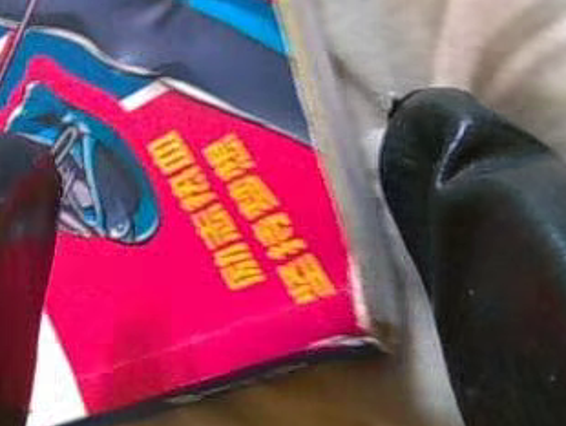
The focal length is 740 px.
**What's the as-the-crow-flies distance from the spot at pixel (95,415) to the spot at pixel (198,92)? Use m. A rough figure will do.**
About 0.05 metres.

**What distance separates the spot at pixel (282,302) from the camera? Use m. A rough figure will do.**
It's 0.10 metres away.

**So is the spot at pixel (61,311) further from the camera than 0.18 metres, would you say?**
no

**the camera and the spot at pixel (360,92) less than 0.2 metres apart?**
yes

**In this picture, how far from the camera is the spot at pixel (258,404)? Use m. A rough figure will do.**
0.11 metres or so.

